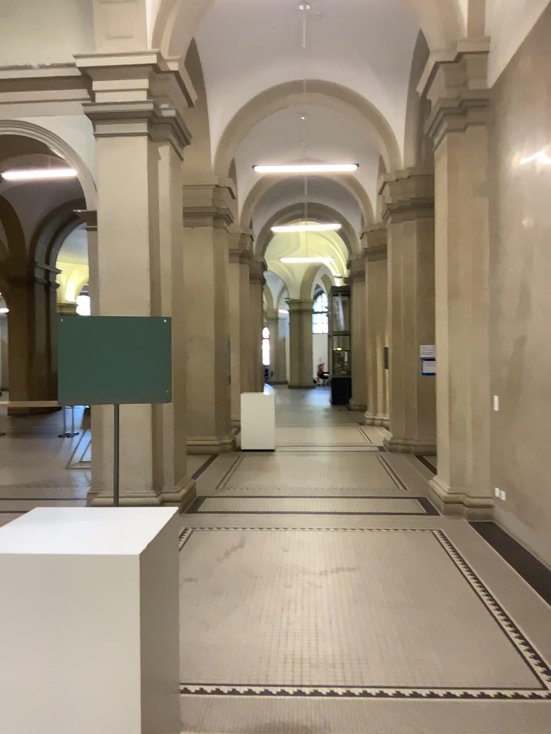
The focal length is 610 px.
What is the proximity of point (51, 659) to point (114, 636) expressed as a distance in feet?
0.72

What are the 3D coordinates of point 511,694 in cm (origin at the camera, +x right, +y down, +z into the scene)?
(110, 157, 286)

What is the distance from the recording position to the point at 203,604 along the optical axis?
3.92 meters

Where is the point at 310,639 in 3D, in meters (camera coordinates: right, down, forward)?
(0.20, 1.59, 3.45)

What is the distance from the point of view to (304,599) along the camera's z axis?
402cm

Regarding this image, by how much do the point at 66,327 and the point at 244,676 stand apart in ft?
6.33

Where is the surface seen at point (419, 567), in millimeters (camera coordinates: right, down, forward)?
(1077, 1555, 4551)

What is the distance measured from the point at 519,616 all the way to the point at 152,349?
2754 millimetres

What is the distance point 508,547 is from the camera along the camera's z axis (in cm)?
492

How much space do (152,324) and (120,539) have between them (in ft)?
3.64

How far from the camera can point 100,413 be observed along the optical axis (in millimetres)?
2770

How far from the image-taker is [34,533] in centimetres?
212

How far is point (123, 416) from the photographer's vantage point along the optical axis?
2.82 m

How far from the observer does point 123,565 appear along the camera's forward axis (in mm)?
1974

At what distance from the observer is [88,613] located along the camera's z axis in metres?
1.96

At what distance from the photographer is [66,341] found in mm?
2752
